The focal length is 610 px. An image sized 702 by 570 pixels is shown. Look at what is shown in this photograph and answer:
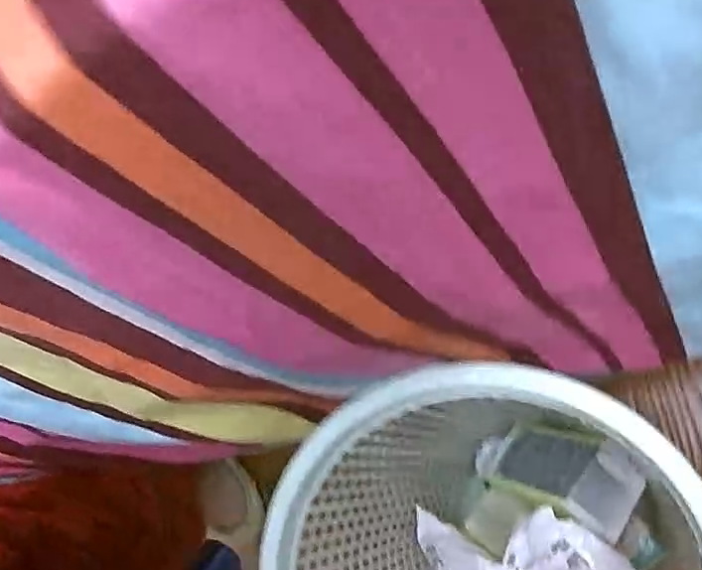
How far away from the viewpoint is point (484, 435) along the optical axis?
0.423 metres

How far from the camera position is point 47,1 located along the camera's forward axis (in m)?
0.090

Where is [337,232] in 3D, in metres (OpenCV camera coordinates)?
(-0.004, -0.013, 0.153)

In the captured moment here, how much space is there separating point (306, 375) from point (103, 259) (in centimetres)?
11.8

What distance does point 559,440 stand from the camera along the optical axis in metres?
0.354

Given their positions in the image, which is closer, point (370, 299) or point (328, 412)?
point (370, 299)

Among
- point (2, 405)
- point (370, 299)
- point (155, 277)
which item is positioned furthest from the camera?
point (2, 405)

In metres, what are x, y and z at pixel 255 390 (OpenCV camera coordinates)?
(-0.045, 0.047, 0.275)

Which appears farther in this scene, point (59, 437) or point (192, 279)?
point (59, 437)

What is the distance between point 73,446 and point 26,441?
0.038 meters

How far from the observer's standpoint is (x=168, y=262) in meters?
0.160

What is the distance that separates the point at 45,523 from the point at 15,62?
334 mm

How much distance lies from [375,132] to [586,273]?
0.092 meters

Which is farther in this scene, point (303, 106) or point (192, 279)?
point (192, 279)

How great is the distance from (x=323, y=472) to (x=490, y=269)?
0.188 meters

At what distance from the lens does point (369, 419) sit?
30.5 centimetres

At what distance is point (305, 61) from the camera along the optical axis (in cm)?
10.4

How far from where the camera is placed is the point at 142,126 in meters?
0.115

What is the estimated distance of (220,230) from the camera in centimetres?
15.0

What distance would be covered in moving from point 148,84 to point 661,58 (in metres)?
0.095

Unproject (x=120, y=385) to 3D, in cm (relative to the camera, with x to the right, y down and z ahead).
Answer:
(-9.9, 3.9, 24.4)

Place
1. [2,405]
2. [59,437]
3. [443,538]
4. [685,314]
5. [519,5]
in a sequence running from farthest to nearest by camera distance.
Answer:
1. [443,538]
2. [59,437]
3. [2,405]
4. [685,314]
5. [519,5]

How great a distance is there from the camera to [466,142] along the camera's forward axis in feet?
0.408
